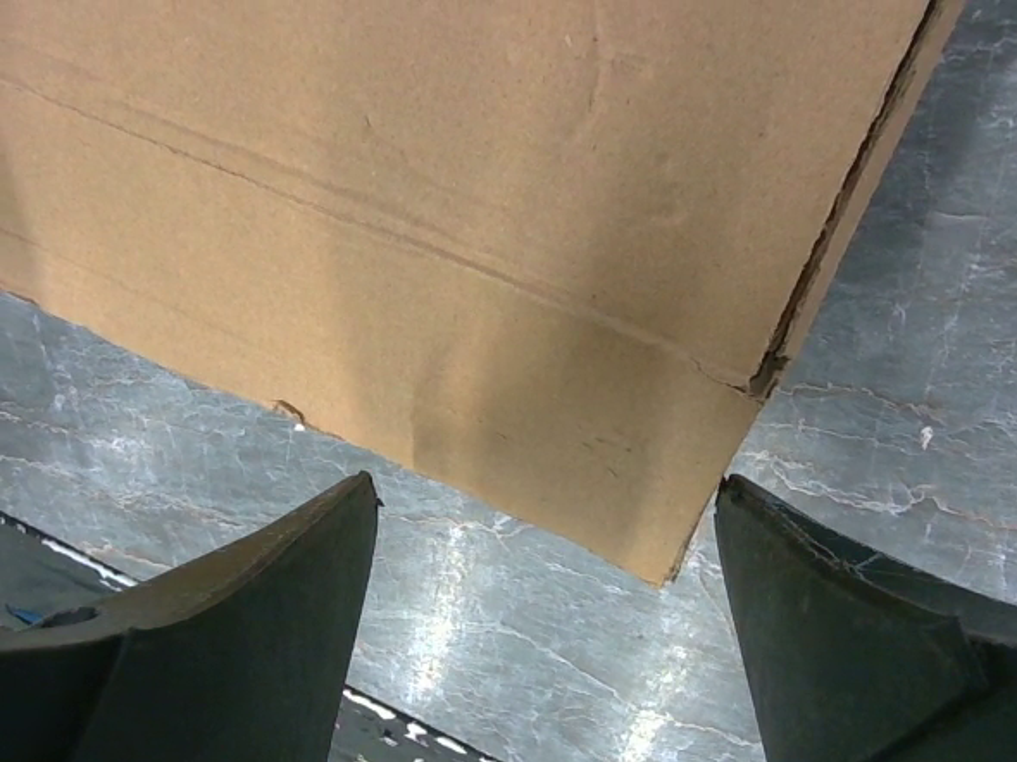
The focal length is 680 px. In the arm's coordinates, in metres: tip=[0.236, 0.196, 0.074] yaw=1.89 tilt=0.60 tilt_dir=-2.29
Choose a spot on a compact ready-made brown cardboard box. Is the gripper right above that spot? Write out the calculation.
Compact ready-made brown cardboard box: at (523, 242)
Where the gripper would land: (543, 492)
Gap right in the picture ≈ -0.003 m
Gap up in the picture ≈ 0.055 m
Picture right, in the arm's axes = (cos(yaw), sin(yaw)) = (cos(1.89), sin(1.89)) = (-0.314, 0.949)
Picture up, in the arm's axes = (-sin(yaw), cos(yaw)) = (-0.949, -0.314)
Move = gap right × picture right + gap up × picture up = -0.003 × (-0.314, 0.949) + 0.055 × (-0.949, -0.314) = (-0.051, -0.020) m
Goal = tip + move = (0.236, 0.196) + (-0.051, -0.020) = (0.185, 0.176) m
Length of the move = √((-0.051)² + (-0.020)²) = 0.055 m
Lined up (within 0.02 m)? 0.055 ≥ 0.02, so no
